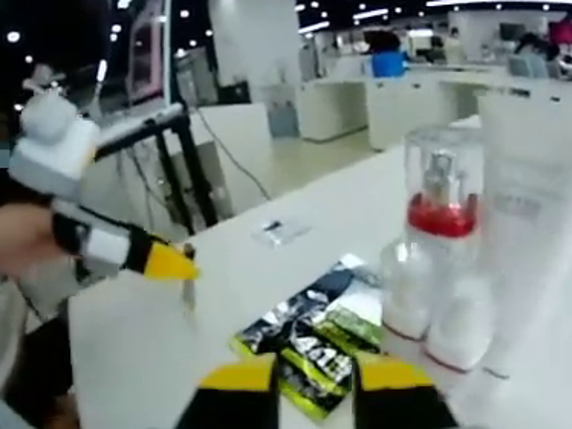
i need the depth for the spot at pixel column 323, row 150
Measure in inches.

About 135.0 inches.

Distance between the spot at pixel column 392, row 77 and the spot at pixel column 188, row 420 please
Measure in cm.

About 298.1 centimetres.

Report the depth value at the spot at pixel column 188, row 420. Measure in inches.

About 2.8 inches.

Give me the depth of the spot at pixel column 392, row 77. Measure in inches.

About 101.5 inches.

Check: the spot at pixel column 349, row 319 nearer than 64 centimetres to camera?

Yes.

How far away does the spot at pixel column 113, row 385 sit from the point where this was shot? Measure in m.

About 0.236 metres.

